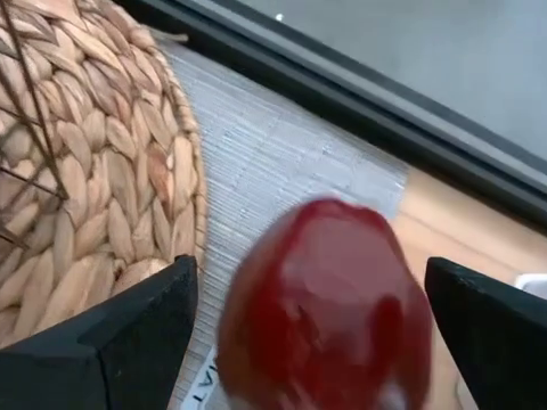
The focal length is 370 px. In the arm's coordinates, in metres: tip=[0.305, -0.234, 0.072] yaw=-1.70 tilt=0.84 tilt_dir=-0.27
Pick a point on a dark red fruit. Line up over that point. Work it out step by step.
Dark red fruit: pixel (326, 308)
Where the gripper would land: (309, 282)
Error right in the image: about 0.005 m
Error up in the image: about -0.008 m
Image right, in the arm's axes = (cos(yaw), sin(yaw)) = (cos(-1.70), sin(-1.70)) = (-0.129, -0.992)
Image up, in the arm's axes = (-sin(yaw), cos(yaw)) = (0.992, -0.129)
Move = error right * image right + error up * image up = 0.005 * (-0.129, -0.992) + (-0.008) * (0.992, -0.129) = (-0.009, -0.004) m
New position = tip + move = (0.305, -0.234) + (-0.009, -0.004) = (0.296, -0.238) m
Length of the move = sqrt((-0.009)^2 + (-0.004)^2) = 0.010 m
Lined up already (within 0.02 m)? 0.010 < 0.02, so yes
